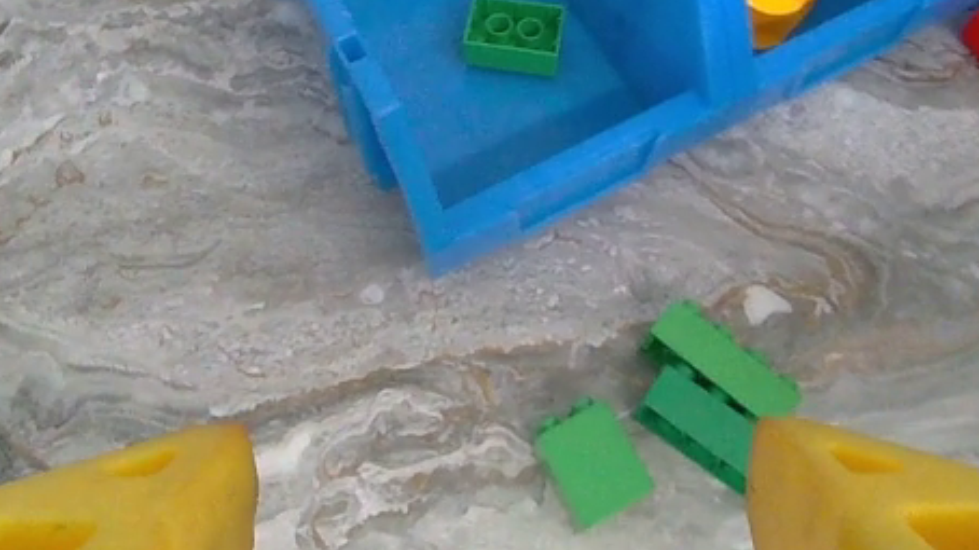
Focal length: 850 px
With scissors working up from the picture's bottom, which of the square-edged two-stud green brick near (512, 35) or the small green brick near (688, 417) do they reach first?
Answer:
the small green brick
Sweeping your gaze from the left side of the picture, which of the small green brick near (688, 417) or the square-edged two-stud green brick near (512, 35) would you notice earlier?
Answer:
the square-edged two-stud green brick
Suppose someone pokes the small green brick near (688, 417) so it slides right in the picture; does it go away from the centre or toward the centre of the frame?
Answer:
away from the centre
